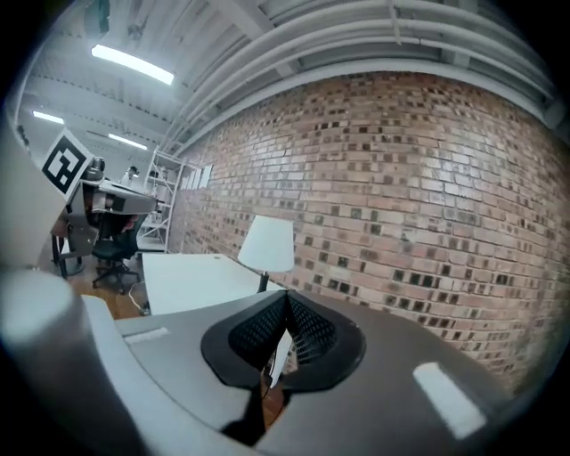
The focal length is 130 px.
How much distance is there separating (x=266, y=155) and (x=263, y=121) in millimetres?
443

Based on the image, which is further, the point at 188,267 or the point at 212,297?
the point at 188,267

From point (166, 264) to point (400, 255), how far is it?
119.6cm

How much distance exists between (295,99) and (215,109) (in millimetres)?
1783

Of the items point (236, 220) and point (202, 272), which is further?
point (236, 220)

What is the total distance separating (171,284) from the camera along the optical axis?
17.77 inches

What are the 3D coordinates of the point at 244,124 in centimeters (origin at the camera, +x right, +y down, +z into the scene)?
(-45.5, -108.9, 122.4)

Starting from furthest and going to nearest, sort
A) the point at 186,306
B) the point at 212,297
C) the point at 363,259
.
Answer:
the point at 363,259 → the point at 212,297 → the point at 186,306

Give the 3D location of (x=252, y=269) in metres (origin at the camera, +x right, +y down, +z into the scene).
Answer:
(-0.233, 0.311, 0.882)

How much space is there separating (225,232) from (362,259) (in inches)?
40.59

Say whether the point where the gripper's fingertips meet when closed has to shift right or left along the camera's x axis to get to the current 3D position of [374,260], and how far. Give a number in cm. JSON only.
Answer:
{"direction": "right", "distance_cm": 40.5}

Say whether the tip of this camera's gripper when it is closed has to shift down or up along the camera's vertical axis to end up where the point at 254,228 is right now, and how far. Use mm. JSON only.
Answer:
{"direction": "up", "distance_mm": 38}

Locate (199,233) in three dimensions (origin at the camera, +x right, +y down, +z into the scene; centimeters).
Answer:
(-100.0, 10.9, 137.6)

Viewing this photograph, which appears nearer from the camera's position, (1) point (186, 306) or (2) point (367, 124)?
(1) point (186, 306)

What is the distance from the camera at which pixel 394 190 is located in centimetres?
51.7

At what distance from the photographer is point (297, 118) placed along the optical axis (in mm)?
858

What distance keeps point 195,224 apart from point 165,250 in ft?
4.927

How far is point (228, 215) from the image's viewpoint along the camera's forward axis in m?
1.106

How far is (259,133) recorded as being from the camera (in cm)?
105.6

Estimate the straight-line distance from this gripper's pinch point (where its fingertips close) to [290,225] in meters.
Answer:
0.373

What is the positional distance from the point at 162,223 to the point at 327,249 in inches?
115.32

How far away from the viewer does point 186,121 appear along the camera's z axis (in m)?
1.730

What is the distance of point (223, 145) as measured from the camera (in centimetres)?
136.6

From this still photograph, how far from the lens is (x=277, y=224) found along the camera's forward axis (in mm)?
455

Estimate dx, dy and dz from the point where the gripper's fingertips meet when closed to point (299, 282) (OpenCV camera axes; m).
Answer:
(0.081, 0.270, 0.596)

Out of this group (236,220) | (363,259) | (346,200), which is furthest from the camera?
(236,220)

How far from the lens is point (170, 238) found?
6.715 feet
